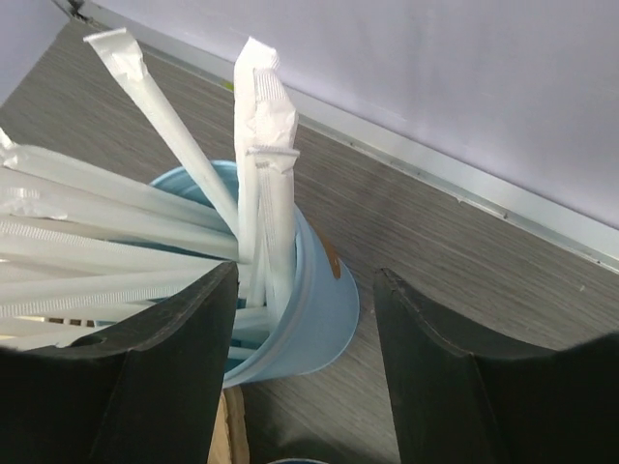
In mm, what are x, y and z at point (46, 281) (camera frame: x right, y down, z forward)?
(-94, 18, 133)

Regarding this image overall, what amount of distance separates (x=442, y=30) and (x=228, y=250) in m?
0.173

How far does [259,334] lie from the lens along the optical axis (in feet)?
0.608

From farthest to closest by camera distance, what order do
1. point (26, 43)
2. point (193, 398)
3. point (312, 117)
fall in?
point (26, 43)
point (312, 117)
point (193, 398)

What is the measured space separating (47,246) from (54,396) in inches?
4.18

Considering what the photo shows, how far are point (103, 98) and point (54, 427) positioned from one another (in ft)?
1.590

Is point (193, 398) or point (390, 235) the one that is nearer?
point (193, 398)

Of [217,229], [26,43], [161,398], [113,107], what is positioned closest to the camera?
[161,398]

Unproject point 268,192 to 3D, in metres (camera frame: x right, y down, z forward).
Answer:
(-0.014, -0.013, 0.128)

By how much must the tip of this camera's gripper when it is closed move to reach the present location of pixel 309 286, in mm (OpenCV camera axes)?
(2, 5, 9)

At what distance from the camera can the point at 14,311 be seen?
5.00 inches

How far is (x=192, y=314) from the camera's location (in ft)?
0.311

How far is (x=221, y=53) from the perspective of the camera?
16.51 inches

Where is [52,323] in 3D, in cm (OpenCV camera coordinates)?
(-9.8, 3.5, 14.2)

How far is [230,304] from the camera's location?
5.46 inches

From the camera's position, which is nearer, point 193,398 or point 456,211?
point 193,398

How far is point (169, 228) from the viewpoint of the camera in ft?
0.573

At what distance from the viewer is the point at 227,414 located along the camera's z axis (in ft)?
0.826

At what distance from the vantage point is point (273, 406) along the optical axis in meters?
0.289

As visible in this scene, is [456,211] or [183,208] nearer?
[183,208]

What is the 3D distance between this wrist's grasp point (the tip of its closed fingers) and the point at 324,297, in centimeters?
3.5

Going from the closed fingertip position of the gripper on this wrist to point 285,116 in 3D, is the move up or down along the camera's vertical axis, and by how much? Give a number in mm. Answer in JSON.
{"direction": "up", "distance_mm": 54}

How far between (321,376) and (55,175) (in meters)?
0.221

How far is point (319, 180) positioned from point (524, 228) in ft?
0.548

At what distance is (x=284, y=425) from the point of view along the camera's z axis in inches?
11.10

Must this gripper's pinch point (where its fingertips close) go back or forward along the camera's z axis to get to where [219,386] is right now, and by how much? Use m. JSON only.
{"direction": "back", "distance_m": 0.027}

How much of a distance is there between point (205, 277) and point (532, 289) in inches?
9.34
